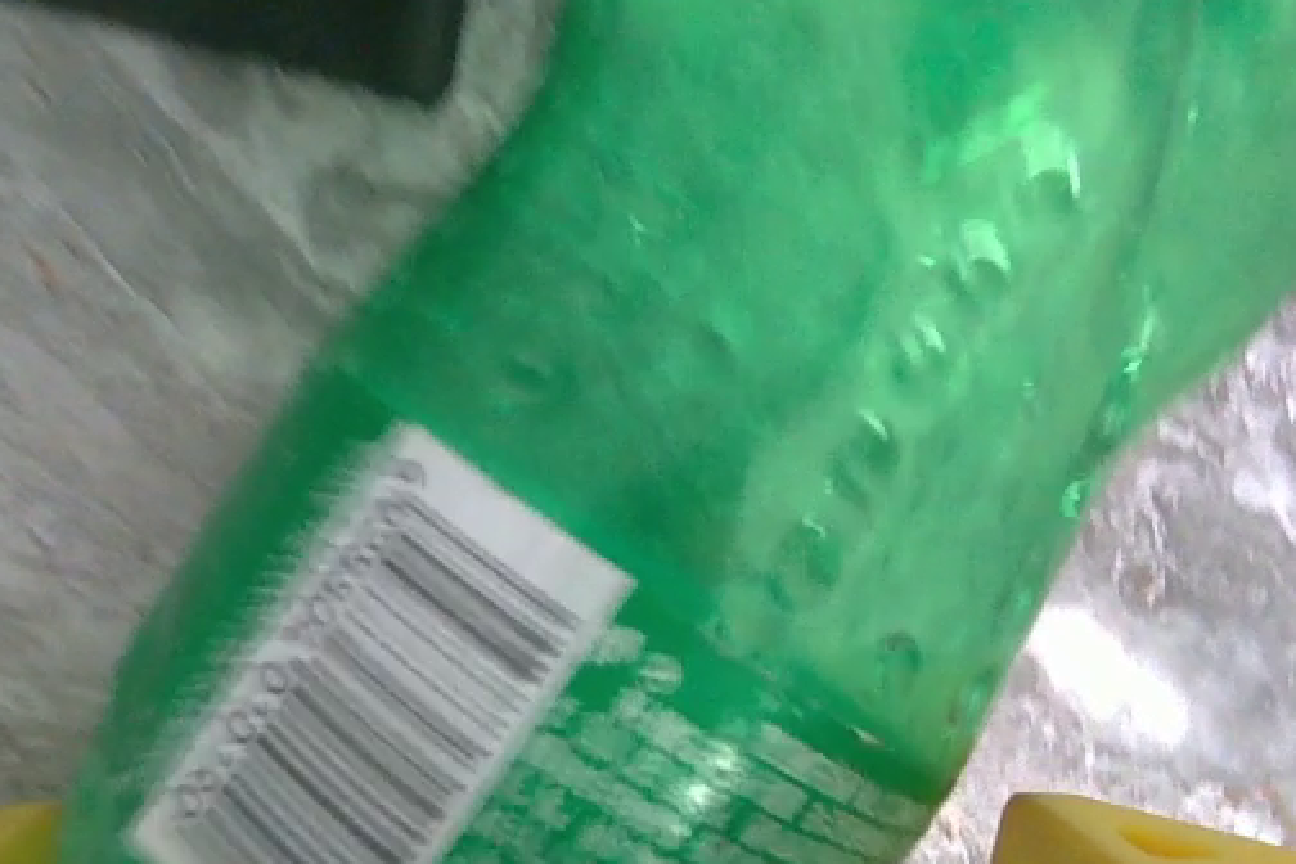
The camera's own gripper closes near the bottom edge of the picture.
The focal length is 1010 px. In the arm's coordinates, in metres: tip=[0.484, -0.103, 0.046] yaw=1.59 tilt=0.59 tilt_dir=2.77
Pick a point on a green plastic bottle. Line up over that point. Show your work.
Green plastic bottle: at (551, 695)
Going straight down, the gripper lands at: (540, 857)
Gap right in the image ≈ -0.007 m
Gap up in the image ≈ 0.018 m
Image right, in the arm's axes = (cos(yaw), sin(yaw)) = (cos(1.59), sin(1.59)) = (-0.019, 1.000)
Image up, in the arm's axes = (-sin(yaw), cos(yaw)) = (-1.000, -0.019)
Move = gap right × image right + gap up × image up = -0.007 × (-0.019, 1.000) + 0.018 × (-1.000, -0.019) = (-0.018, -0.007) m
Target = tip + move = (0.484, -0.103) + (-0.018, -0.007) = (0.466, -0.110) m
Length of the move = √((-0.018)² + (-0.007)²) = 0.019 m
Lined up before the move (within 0.02 m)? 0.019 < 0.02, so yes
